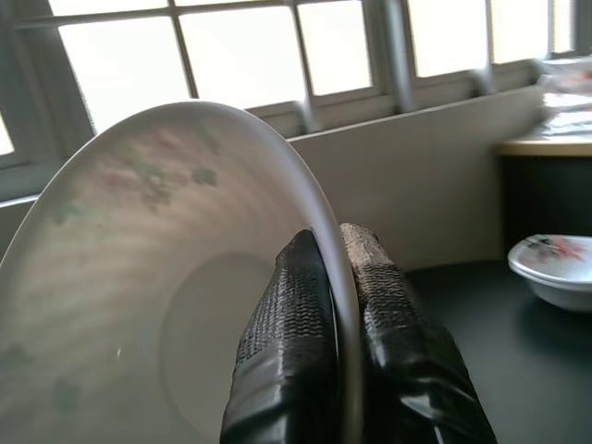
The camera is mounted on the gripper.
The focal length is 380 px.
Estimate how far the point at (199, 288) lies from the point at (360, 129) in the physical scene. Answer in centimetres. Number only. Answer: 48.6
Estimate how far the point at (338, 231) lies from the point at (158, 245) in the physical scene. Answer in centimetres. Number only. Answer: 9.6
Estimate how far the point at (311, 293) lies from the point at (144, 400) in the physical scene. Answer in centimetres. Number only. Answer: 11.0
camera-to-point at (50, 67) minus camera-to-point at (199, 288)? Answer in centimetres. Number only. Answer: 33.0
